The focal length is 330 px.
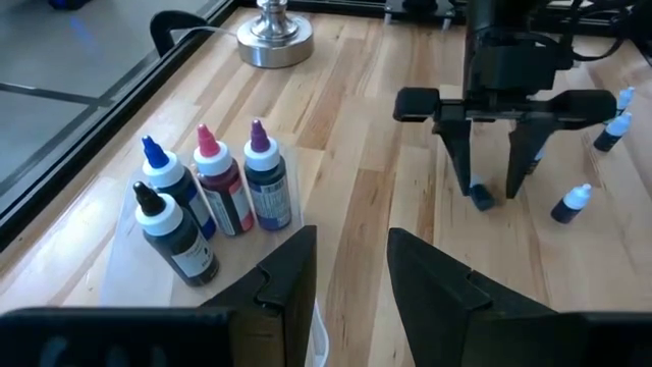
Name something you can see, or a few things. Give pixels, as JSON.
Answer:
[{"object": "clear tub", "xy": [133, 266]}]

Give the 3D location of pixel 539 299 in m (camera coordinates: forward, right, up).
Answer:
(0.287, 0.185, -0.098)

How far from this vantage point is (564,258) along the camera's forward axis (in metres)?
0.31

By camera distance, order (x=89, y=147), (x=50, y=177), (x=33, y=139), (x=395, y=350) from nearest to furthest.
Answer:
1. (x=395, y=350)
2. (x=50, y=177)
3. (x=89, y=147)
4. (x=33, y=139)

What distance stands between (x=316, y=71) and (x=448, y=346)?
51.0 cm

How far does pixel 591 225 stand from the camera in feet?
1.10

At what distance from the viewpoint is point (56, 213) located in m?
0.35

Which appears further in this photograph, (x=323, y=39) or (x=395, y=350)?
(x=323, y=39)

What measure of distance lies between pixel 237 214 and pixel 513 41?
0.953 feet

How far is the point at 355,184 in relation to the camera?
0.37 meters

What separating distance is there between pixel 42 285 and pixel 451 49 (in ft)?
2.10

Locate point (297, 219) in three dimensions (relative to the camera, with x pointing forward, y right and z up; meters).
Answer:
(0.343, -0.031, -0.034)

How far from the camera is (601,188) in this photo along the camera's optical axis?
0.37 m

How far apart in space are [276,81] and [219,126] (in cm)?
12.7

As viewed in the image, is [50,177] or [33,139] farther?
[33,139]

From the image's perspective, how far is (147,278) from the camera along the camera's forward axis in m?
0.30

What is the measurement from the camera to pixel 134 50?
7.806 ft

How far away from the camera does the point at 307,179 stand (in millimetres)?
378
